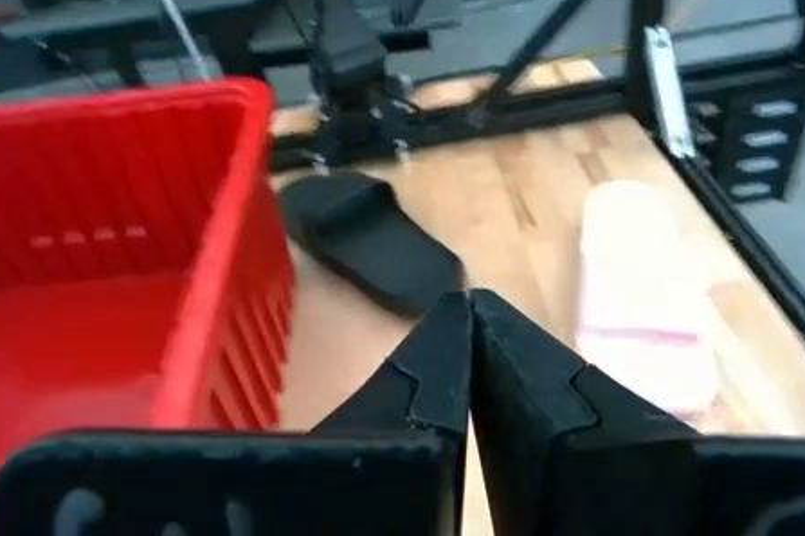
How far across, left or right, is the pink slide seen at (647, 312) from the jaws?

16.8 cm right.

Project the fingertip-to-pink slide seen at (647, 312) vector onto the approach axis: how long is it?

30.0 cm.

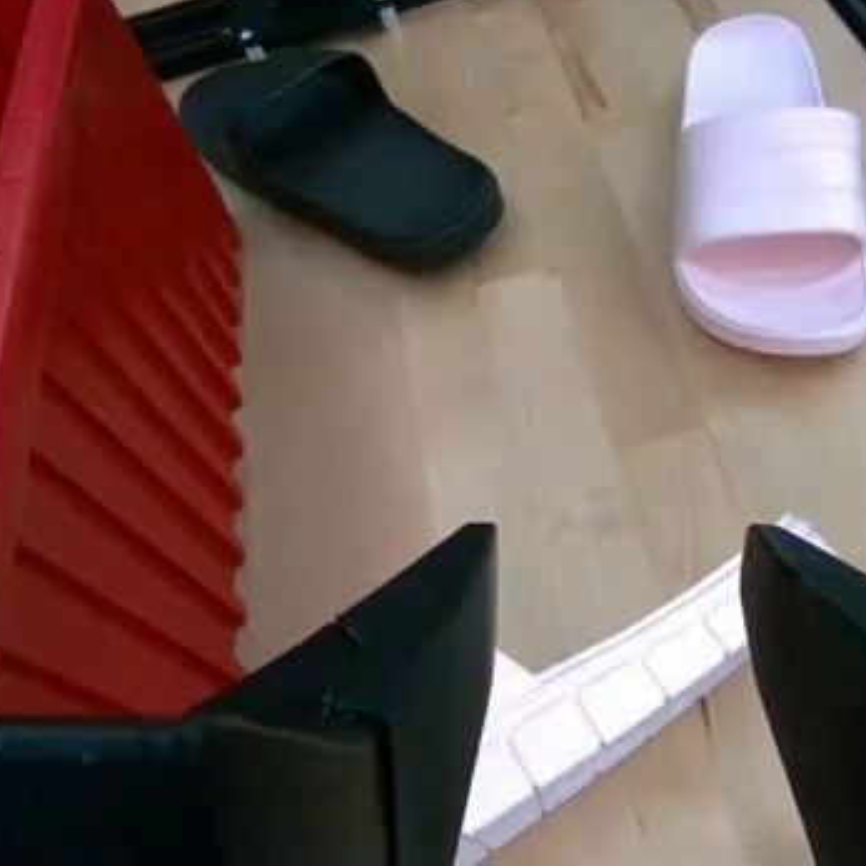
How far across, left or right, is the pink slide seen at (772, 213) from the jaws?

9.9 cm right.

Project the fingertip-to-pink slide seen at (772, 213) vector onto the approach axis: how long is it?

31.2 cm.

